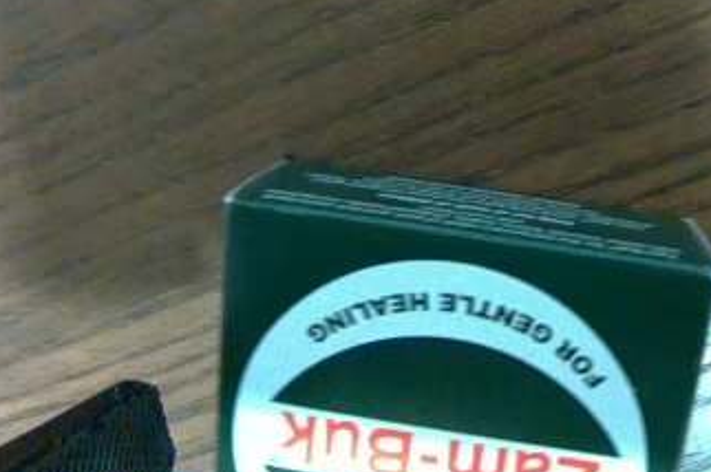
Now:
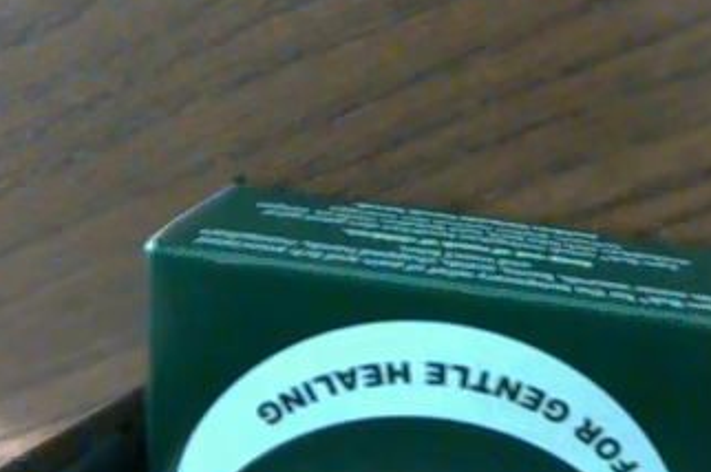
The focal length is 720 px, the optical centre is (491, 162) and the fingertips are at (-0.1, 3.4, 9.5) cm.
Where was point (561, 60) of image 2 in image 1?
[553, 62]
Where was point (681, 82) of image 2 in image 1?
[650, 82]
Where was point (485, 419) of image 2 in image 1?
[486, 339]
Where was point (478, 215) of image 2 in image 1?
[484, 187]
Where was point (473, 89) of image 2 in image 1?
[481, 85]
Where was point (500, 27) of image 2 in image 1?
[504, 35]
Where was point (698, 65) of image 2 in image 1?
[664, 67]
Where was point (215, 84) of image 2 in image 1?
[272, 78]
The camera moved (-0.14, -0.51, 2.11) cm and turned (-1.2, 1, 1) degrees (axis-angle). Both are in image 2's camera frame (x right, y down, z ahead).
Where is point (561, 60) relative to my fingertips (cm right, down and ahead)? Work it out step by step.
Same point in image 1: (553, 62)
Lens distortion: small
With the camera's turn undone = (553, 62) rotated by (1.2, -1, -1) degrees = (539, 46)
Parallax in x = 539 - 561 = -22 px
Pixels from centre = 539 - 491 = 48 px
Depth = (focal length * move right - pixels from centre * move ahead) / parallax = (720 * (-0.14) - 48 * 2.11) / (-22) = (-100.8 - 101.28) / (-22) = -202.08 / (-22) = 9.2 cm
Right of the camera = (x - centre x) * depth / focal length = (561 - 491) * 9.2 / 720 = 0.9 cm
Down from the camera = (y - centre y) * depth / focal length = (60 - 162) * 9.2 / 720 = -1.3 cm
Offset = (right, down, depth) - fingertips = (0.9, -1.3, 9.2) - (-0.1, 3.4, 9.5) = (1.0, -4.7, -0.3) cm
If I closed now, would that point be between the fingertips? no
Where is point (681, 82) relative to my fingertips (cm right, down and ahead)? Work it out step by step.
Same point in image 1: (650, 82)
Lens distortion: small
With the camera's turn undone = (650, 82) rotated by (1.2, -1, -1) degrees = (636, 64)
Parallax in x = 636 - 681 = -45 px
Pixels from centre = 636 - 491 = 145 px
Depth = (focal length * move right - pixels from centre * move ahead) / parallax = (720 * (-0.14) - 145 * 2.11) / (-45) = (-100.8 - 305.95) / (-45) = -406.75 / (-45) = 9.0 cm
Right of the camera = (x - centre x) * depth / focal length = (681 - 491) * 9.0 / 720 = 2.4 cm
Down from the camera = (y - centre y) * depth / focal length = (82 - 162) * 9.0 / 720 = -1.0 cm
Offset = (right, down, depth) - fingertips = (2.4, -1.0, 9.0) - (-0.1, 3.4, 9.5) = (2.5, -4.4, -0.5) cm
If I closed now, would that point be between the fingertips? no
